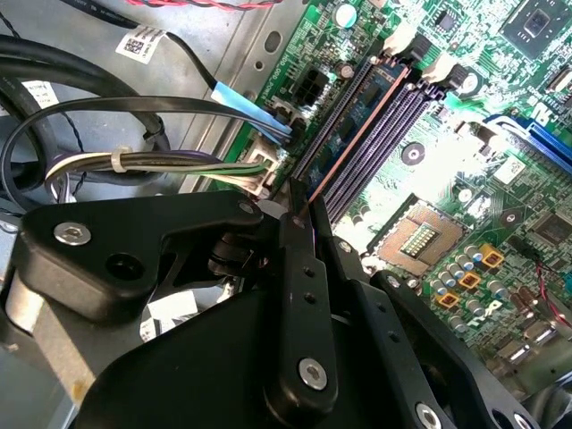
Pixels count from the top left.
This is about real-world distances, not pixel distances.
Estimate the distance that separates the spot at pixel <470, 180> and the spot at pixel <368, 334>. The vector from the spot at pixel <470, 180> to the spot at pixel <368, 334> has a length of 14.0 cm.
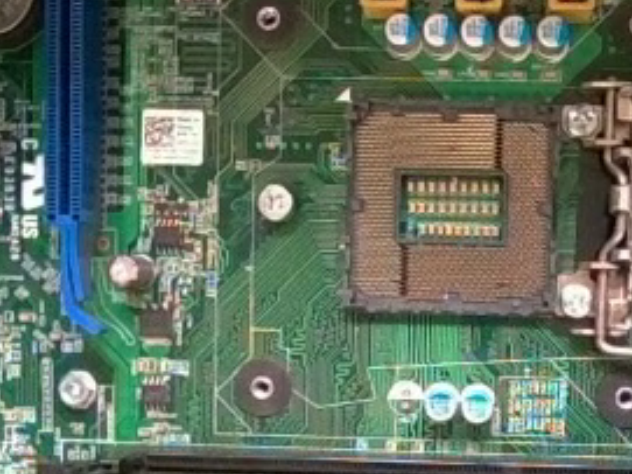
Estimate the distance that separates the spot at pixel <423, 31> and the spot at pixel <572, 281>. The vector from the spot at pixel <423, 31> to the spot at pixel <572, 281> has a length of 5.7 cm.
